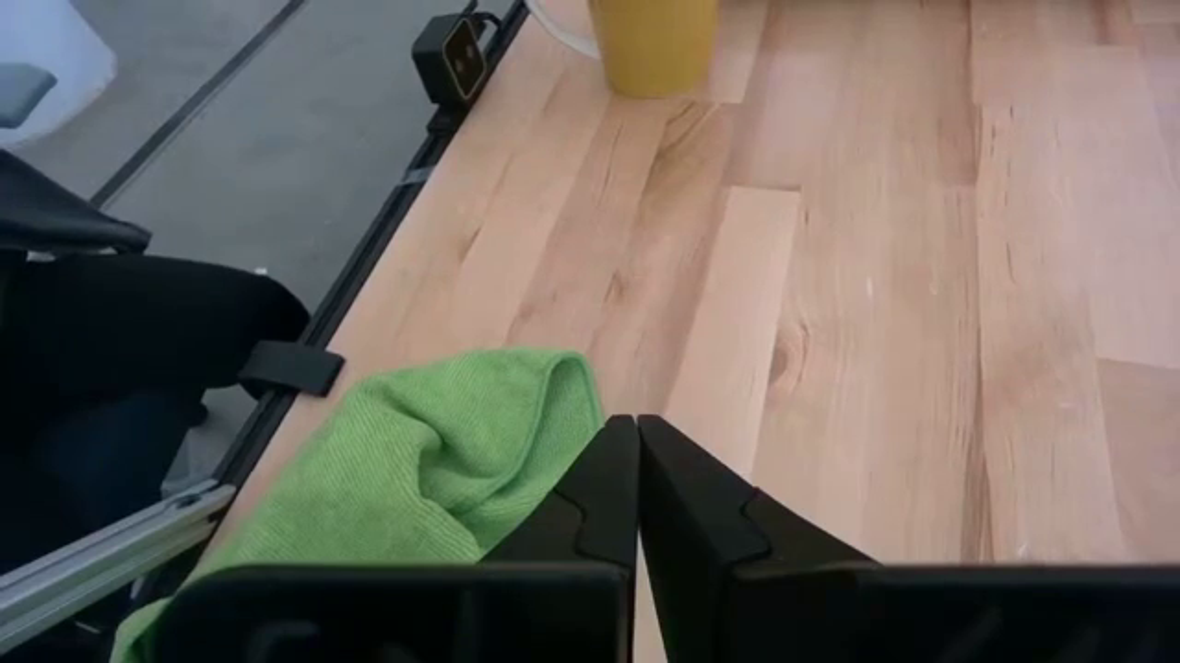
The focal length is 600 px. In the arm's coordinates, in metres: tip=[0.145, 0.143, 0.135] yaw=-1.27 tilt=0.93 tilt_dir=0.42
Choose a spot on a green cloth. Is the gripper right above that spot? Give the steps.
Green cloth: pixel (452, 439)
Spot straight below the gripper: (671, 591)
Offset right in the image ≈ -0.093 m
Offset up in the image ≈ 0.062 m
Image right, in the arm's axes = (cos(yaw), sin(yaw)) = (cos(-1.27), sin(-1.27)) = (0.296, -0.955)
Image up, in the arm's axes = (-sin(yaw), cos(yaw)) = (0.955, 0.296)
Move = offset right × image right + offset up × image up = -0.093 × (0.296, -0.955) + 0.062 × (0.955, 0.296) = (0.032, 0.107) m
Goal = tip + move = (0.145, 0.143) + (0.032, 0.107) = (0.177, 0.250) m
Length of the move = √(0.032² + 0.107²) = 0.112 m
Lined up (within 0.02 m)? 0.112 ≥ 0.02, so no
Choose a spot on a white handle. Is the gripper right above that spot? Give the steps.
White handle: pixel (583, 45)
Spot straight below the gripper: (671, 591)
Offset right in the image ≈ -0.034 m
Offset up in the image ≈ 0.352 m
Image right, in the arm's axes = (cos(yaw), sin(yaw)) = (cos(-1.27), sin(-1.27)) = (0.296, -0.955)
Image up, in the arm's axes = (-sin(yaw), cos(yaw)) = (0.955, 0.296)
Move = offset right × image right + offset up × image up = -0.034 × (0.296, -0.955) + 0.352 × (0.955, 0.296) = (0.326, 0.137) m
Goal = tip + move = (0.145, 0.143) + (0.326, 0.137) = (0.471, 0.280) m
Length of the move = √(0.326² + 0.137²) = 0.354 m
Lined up (within 0.02 m)? 0.354 ≥ 0.02, so no
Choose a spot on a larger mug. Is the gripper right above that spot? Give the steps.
Larger mug: pixel (653, 48)
Spot straight below the gripper: (671, 591)
Offset right in the image ≈ 0.014 m, after correcting for the viewing angle (in raw pixels, the point is left of the landing spot)
Offset up in the image ≈ 0.324 m
Image right, in the arm's axes = (cos(yaw), sin(yaw)) = (cos(-1.27), sin(-1.27)) = (0.296, -0.955)
Image up, in the arm's axes = (-sin(yaw), cos(yaw)) = (0.955, 0.296)
Move = offset right × image right + offset up × image up = 0.014 × (0.296, -0.955) + 0.324 × (0.955, 0.296) = (0.314, 0.083) m
Goal = tip + move = (0.145, 0.143) + (0.314, 0.083) = (0.459, 0.226) m
Length of the move = √(0.314² + 0.083²) = 0.325 m
Lined up (within 0.02 m)? 0.325 ≥ 0.02, so no
